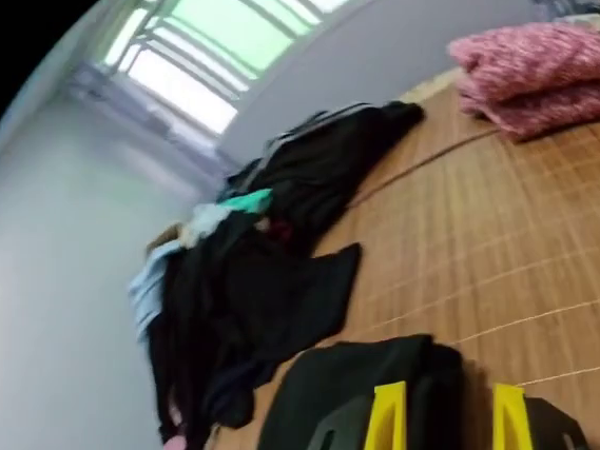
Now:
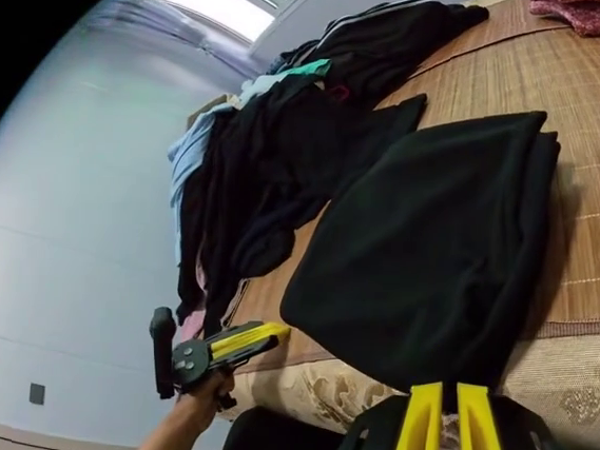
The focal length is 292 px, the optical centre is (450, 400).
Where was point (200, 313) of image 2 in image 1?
[181, 440]
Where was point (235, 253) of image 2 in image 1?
[203, 404]
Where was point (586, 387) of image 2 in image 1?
out of view
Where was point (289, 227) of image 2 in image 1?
[248, 387]
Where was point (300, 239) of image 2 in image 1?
[259, 402]
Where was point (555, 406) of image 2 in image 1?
out of view
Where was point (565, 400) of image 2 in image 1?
out of view
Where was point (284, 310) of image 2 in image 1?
out of view
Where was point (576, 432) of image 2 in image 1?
out of view
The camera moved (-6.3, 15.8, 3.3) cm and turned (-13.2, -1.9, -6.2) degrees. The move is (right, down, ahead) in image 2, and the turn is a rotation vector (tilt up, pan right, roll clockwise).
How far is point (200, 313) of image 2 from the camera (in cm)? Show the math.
Same point in image 1: (181, 440)
Lens distortion: too large to triangulate
Depth ≈ 74.8 cm
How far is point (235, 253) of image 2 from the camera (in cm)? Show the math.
Same point in image 1: (203, 404)
Lens distortion: too large to triangulate
Depth ≈ 52.3 cm
